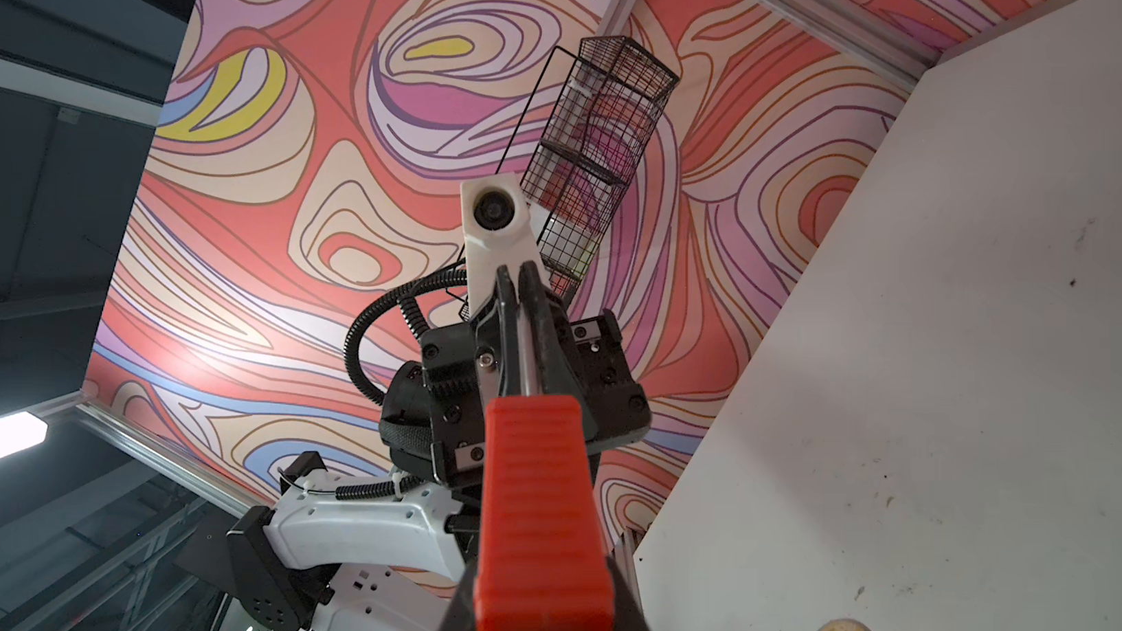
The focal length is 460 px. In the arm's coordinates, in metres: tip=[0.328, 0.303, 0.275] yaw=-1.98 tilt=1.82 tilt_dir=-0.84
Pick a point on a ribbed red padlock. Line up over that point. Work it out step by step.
Ribbed red padlock: at (544, 537)
Going straight down, the gripper lands: below the picture
Error right in the picture ≈ 0.017 m
Error up in the picture ≈ -0.021 m (measured in the arm's xy plane; from this camera angle, the point appears above the landing spot)
Picture right, in the arm's axes = (cos(yaw), sin(yaw)) = (cos(-1.98), sin(-1.98)) = (-0.398, -0.917)
Picture up, in the arm's axes = (-sin(yaw), cos(yaw)) = (0.917, -0.398)
Move = error right × picture right + error up × picture up = 0.017 × (-0.398, -0.917) + (-0.021) × (0.917, -0.398) = (-0.026, -0.007) m
Target = tip + move = (0.328, 0.303) + (-0.026, -0.007) = (0.302, 0.296) m
Length of the move = √((-0.026)² + (-0.007)²) = 0.027 m
Lined up to begin with (within 0.02 m)? 0.027 ≥ 0.02, so no
